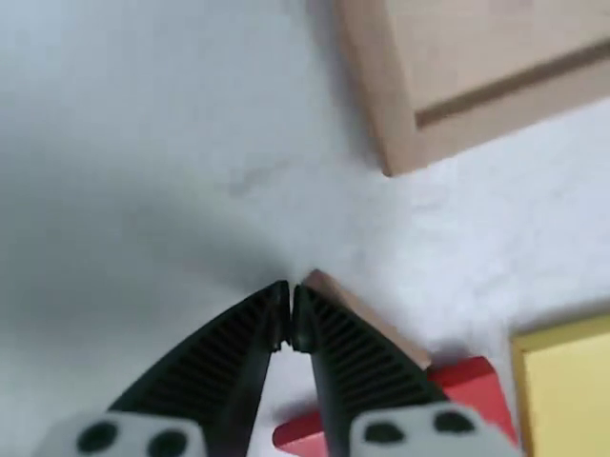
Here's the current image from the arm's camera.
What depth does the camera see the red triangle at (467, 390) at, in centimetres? 14.7 centimetres
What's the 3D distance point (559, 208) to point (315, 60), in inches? 3.6 inches
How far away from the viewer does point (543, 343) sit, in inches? 5.9 inches
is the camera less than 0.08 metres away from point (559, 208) no
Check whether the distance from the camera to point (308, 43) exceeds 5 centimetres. yes
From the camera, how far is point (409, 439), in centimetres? 7.2 centimetres
